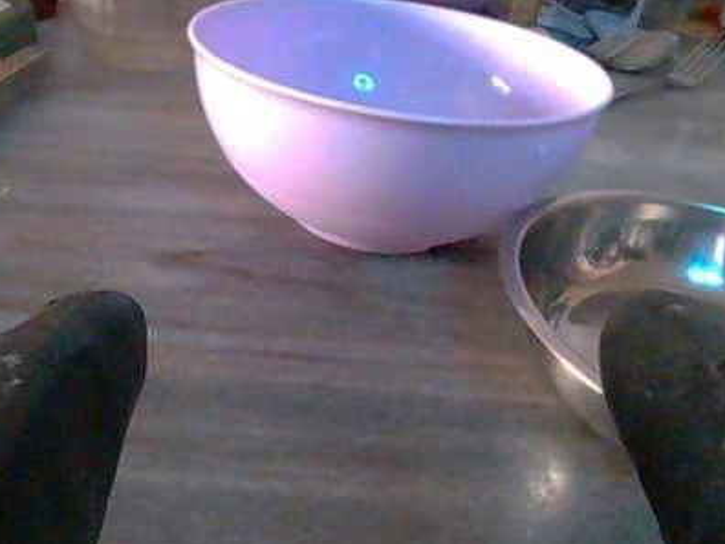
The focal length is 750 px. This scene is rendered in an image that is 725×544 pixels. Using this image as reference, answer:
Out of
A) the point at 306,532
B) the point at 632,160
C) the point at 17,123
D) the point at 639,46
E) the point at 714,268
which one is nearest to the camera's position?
the point at 306,532

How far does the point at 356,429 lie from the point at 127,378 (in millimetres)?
93

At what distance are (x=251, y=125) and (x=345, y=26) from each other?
107 mm

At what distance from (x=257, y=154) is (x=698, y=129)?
299mm

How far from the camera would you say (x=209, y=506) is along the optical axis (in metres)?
0.15

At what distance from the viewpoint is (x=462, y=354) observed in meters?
0.21

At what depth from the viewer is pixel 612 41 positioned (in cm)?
52.8

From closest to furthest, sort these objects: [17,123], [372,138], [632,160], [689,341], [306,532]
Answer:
[689,341], [306,532], [372,138], [17,123], [632,160]

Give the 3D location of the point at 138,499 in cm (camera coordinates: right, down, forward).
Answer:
(-4.6, 4.7, 15.0)

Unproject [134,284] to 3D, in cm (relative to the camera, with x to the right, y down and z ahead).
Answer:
(-6.7, 0.4, 21.4)

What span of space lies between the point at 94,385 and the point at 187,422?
0.10 meters

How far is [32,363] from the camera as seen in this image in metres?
0.07

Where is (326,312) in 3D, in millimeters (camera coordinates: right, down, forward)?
(-10, 12, 215)

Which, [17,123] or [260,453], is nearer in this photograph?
[260,453]

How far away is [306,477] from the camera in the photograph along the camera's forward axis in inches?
6.39

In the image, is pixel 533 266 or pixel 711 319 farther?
pixel 533 266

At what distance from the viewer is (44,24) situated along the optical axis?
42.0cm

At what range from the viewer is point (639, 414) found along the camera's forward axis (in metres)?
0.09

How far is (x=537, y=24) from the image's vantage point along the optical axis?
0.53 metres

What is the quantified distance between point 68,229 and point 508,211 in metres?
0.14

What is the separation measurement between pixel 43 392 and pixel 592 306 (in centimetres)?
18.6

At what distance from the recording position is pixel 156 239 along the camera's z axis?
0.24 meters
